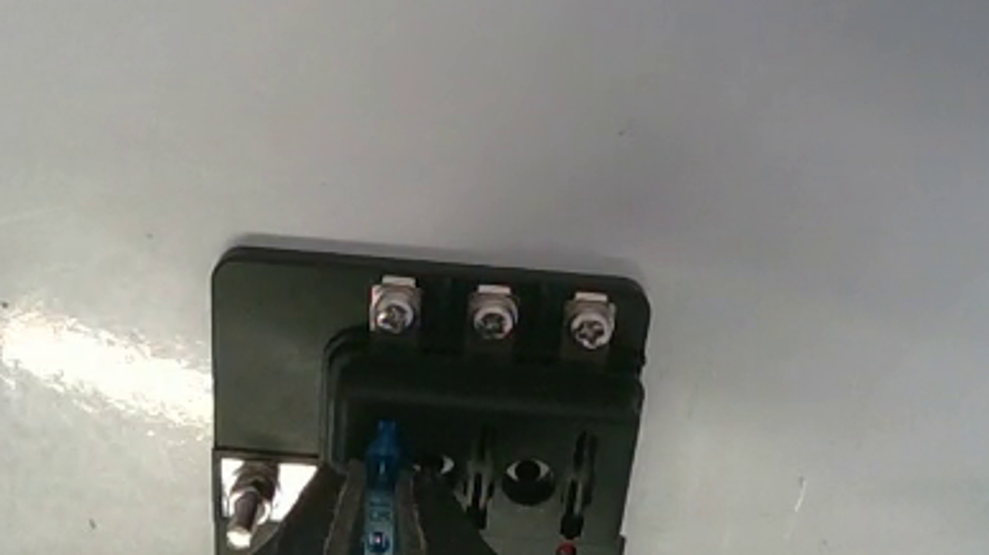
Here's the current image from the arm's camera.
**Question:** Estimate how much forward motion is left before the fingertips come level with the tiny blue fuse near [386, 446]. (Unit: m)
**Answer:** 0.007 m

